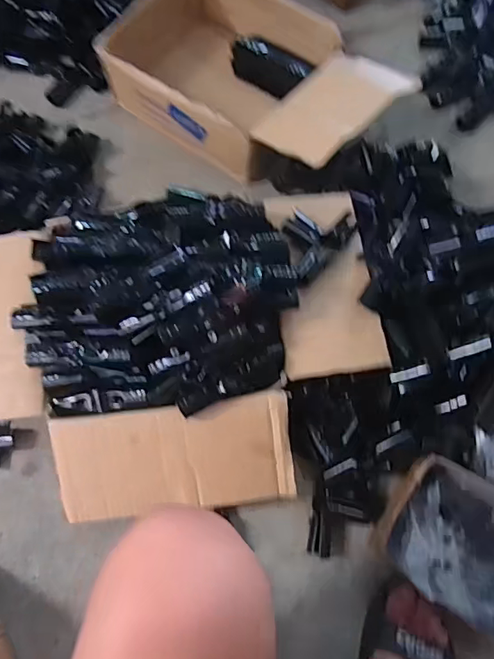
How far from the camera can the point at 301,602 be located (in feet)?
2.277

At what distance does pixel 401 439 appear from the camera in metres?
0.646

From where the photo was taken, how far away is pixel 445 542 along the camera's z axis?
0.699 m

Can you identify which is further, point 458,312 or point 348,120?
point 348,120

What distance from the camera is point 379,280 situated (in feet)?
2.166

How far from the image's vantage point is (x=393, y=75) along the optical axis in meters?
0.760

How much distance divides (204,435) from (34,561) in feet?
1.070

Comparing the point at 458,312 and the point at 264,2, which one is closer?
the point at 458,312

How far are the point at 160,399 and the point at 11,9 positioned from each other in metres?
0.834

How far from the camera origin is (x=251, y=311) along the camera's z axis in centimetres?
59.1

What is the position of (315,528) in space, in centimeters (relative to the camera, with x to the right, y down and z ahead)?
(9.3, 26.9, 68.9)

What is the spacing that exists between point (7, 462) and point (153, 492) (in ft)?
0.848

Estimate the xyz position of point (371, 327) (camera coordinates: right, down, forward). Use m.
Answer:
(0.164, -0.003, 0.663)

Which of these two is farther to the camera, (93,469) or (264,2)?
(264,2)

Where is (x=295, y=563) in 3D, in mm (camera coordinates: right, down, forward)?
(66, 325, 707)

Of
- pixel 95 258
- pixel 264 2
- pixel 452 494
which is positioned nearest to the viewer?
pixel 95 258

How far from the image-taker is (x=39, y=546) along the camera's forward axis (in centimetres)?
72.2

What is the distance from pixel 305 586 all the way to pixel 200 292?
17.02 inches

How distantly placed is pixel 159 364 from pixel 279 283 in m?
0.176

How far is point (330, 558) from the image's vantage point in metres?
0.703

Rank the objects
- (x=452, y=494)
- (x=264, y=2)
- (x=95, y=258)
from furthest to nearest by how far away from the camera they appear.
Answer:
(x=264, y=2) → (x=452, y=494) → (x=95, y=258)

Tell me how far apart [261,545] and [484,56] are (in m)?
0.900

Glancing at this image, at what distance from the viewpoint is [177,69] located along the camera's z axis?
965 mm
